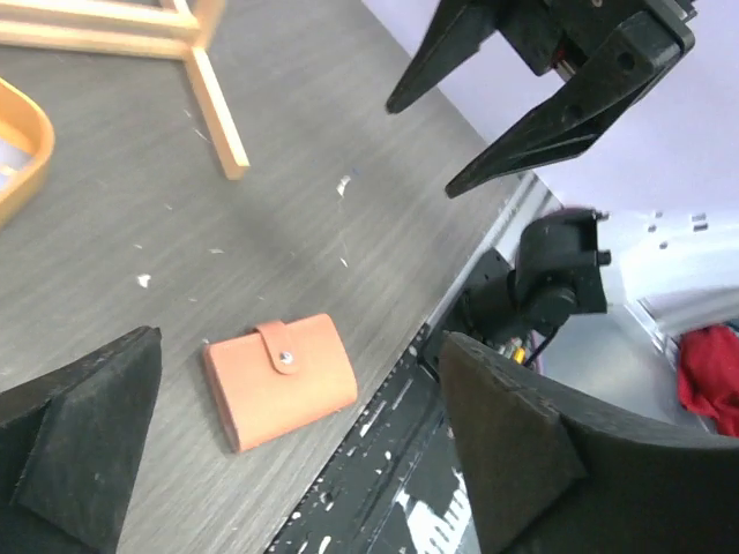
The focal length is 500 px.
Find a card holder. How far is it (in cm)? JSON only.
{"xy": [278, 369], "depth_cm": 35.4}
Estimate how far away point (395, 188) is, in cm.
54.5
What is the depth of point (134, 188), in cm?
38.6
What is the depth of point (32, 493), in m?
0.079
